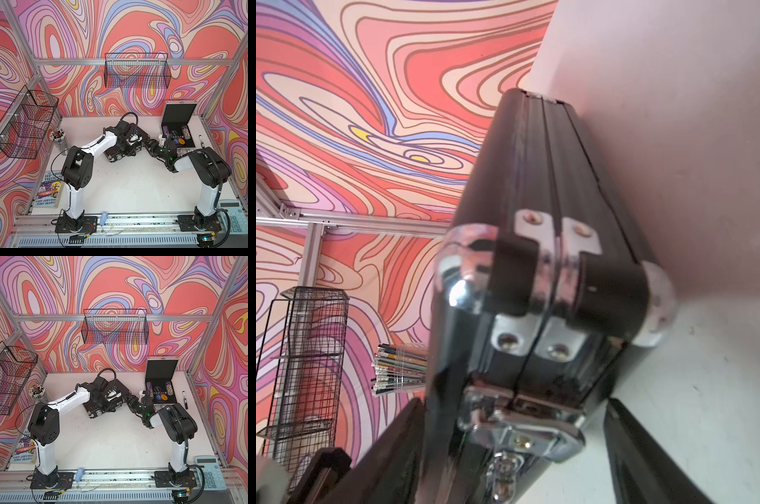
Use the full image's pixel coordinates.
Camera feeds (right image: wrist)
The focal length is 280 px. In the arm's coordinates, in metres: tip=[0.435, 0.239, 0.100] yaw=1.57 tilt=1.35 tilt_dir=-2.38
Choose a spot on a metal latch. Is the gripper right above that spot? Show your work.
Metal latch: at (515, 425)
Spot straight below the gripper: (516, 413)
Error right in the image ≈ 0.009 m
Error up in the image ≈ -0.001 m
Image right, in the arm's axes = (cos(yaw), sin(yaw)) = (cos(1.57), sin(1.57)) = (0.001, 1.000)
Image up, in the arm's axes = (-sin(yaw), cos(yaw)) = (-1.000, 0.001)
Move = error right × image right + error up × image up = 0.009 × (0.001, 1.000) + (-0.001) × (-1.000, 0.001) = (0.001, 0.009) m
New position = tip + move = (0.435, 0.239) + (0.001, 0.009) = (0.436, 0.248) m
Distance to move = √(0.001² + 0.009²) = 0.009 m
Lined up (within 0.02 m)? 0.009 < 0.02, so yes
